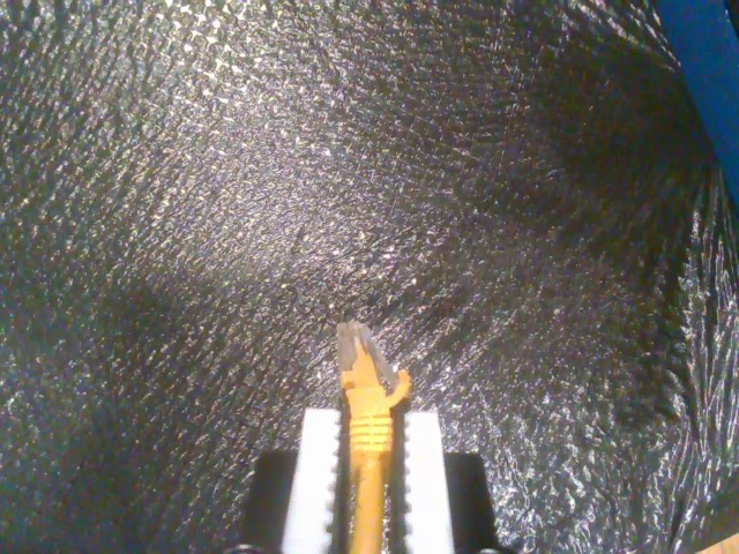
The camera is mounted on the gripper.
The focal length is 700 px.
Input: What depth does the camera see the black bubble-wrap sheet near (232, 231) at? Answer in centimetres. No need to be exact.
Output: 37 cm
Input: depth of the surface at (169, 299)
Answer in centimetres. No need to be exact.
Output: 36 cm
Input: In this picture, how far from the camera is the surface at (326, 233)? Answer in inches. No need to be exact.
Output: 15 in
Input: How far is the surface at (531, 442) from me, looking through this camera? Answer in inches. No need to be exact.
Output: 15 in
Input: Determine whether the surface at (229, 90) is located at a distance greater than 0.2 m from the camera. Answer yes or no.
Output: yes
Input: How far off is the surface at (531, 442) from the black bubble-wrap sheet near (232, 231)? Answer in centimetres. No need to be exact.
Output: 19 cm
